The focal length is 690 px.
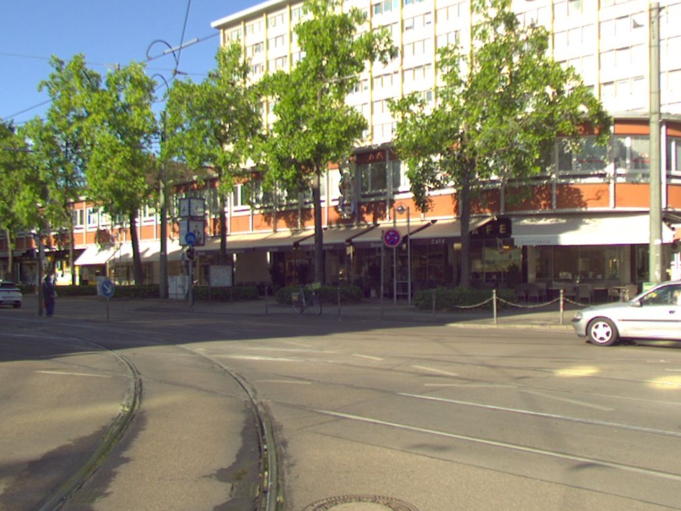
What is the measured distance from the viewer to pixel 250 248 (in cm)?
4362

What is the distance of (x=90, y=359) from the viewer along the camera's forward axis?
2095 centimetres

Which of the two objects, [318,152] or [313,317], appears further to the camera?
[318,152]

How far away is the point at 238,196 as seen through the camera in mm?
37372

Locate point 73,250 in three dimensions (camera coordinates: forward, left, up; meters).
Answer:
(52.53, 20.30, 0.33)

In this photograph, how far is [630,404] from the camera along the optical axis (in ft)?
35.1

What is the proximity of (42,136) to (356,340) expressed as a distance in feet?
127

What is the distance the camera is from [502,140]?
89.7 feet

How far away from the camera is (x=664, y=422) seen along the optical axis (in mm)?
9038

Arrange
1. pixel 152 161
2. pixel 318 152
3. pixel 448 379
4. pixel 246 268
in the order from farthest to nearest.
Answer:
pixel 152 161
pixel 246 268
pixel 318 152
pixel 448 379

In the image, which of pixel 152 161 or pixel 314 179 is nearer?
pixel 314 179

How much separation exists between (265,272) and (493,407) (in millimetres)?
29589

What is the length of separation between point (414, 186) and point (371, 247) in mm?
7914

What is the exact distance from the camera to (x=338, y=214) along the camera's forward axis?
120 ft

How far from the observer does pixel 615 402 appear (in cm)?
1083

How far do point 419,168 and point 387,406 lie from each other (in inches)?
635

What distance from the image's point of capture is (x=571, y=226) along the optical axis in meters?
29.9

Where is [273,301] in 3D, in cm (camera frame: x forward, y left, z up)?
(4411, 431, -286)

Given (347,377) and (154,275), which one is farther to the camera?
(154,275)

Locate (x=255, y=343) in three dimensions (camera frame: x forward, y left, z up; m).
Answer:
(26.06, 3.21, -3.25)

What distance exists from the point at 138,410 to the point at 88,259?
165ft

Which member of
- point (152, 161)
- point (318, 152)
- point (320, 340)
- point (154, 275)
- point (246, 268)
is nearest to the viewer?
point (320, 340)

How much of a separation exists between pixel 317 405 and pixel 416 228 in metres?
19.5
